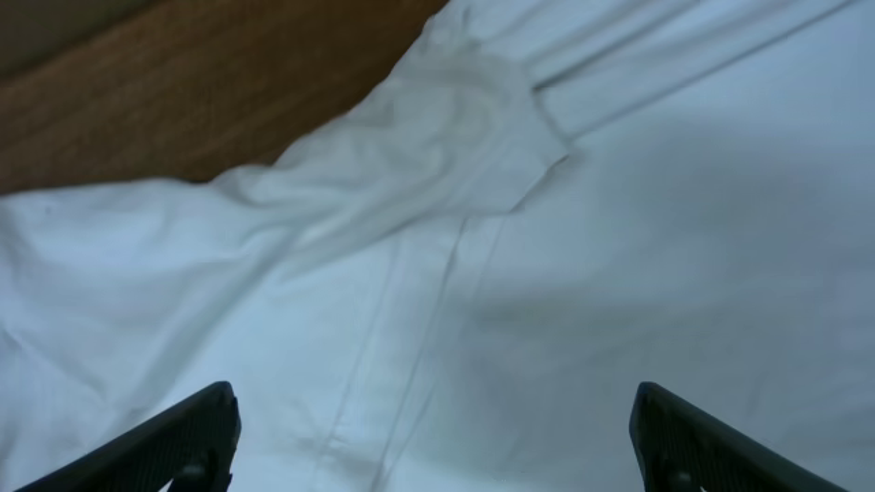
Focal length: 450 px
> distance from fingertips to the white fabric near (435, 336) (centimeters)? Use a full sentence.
The white fabric near (435, 336) is located 8.6 cm from the end effector's fingertips.
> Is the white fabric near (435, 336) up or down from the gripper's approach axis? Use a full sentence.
In gripper coordinates, the vertical direction toward the white fabric near (435, 336) is down.
